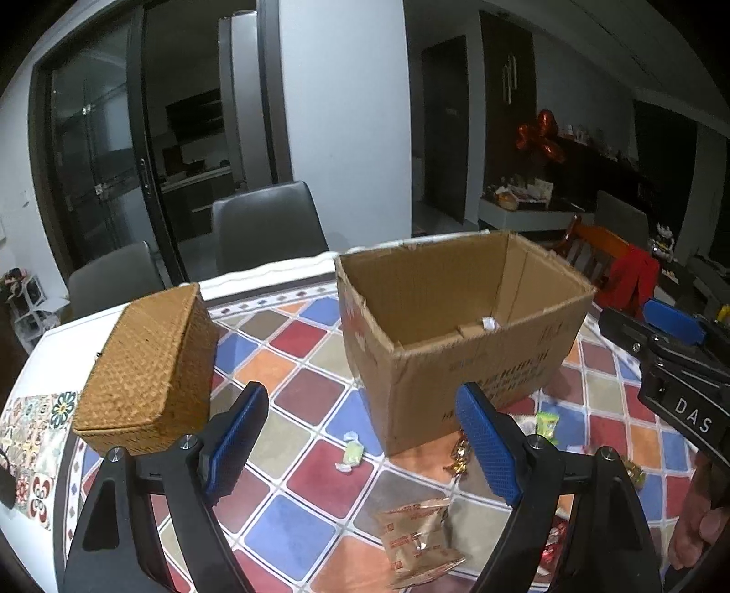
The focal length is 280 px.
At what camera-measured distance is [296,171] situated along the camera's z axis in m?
1.16

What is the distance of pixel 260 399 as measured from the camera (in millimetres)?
103

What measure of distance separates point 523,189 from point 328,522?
9.117ft

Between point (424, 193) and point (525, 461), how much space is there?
3.82 m

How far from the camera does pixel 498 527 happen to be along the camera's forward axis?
176 mm

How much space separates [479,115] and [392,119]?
1.49 m

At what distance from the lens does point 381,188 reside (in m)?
1.32

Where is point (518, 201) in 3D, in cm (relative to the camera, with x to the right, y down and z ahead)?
(134.9, -92.9, 200.3)

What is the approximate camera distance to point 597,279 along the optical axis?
2.097 ft

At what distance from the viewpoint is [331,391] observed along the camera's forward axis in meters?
0.33

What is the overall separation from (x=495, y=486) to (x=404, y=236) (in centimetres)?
154.0

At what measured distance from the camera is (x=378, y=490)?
22.5 centimetres

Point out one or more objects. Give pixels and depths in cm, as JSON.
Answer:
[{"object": "open carton", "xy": [456, 347], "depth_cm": 17.0}, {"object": "closed wicker box", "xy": [146, 365], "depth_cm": 24.1}, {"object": "bench", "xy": [292, 361], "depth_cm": 37.1}]

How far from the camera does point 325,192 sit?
125.7 centimetres

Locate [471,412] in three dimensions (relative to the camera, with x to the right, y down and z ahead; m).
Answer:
(0.042, 0.039, 0.098)

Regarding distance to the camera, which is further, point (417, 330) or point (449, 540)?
point (417, 330)

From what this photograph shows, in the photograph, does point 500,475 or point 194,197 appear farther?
point 194,197

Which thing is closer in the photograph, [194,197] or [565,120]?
[565,120]
